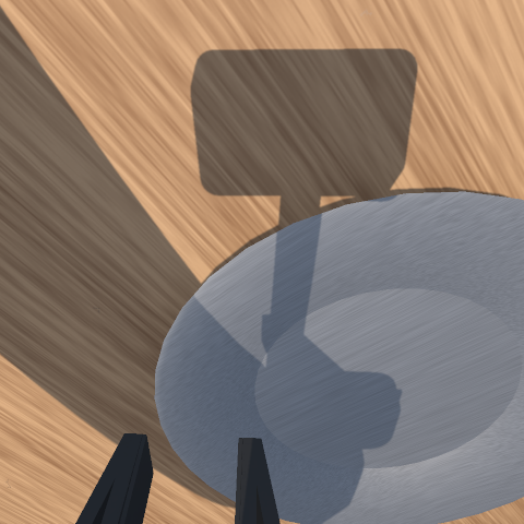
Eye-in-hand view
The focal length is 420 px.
The plate seen at [391, 359] sits 12cm from the gripper's fingertips.
From the fingertips, the distance to the spot at pixel [390, 519] comes to 21cm.
The distance separating the spot at pixel [497, 100] from the fingertips is 14cm.
